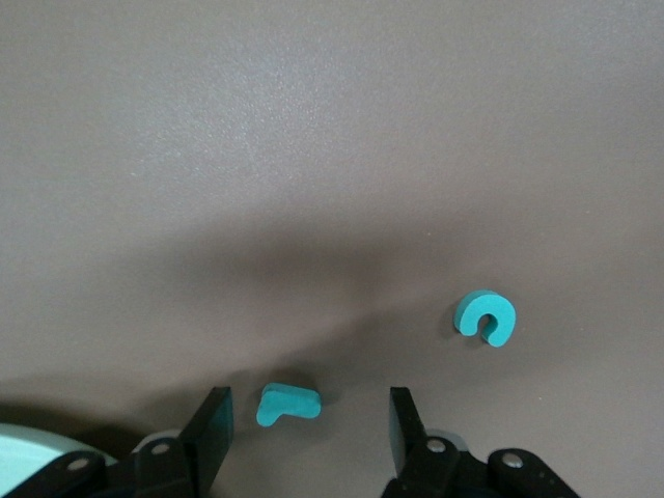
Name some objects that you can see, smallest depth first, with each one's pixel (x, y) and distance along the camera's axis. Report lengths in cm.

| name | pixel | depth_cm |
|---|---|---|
| turquoise L-shaped block | [278, 399] | 16.6 |
| turquoise curved hook | [501, 313] | 17.2 |

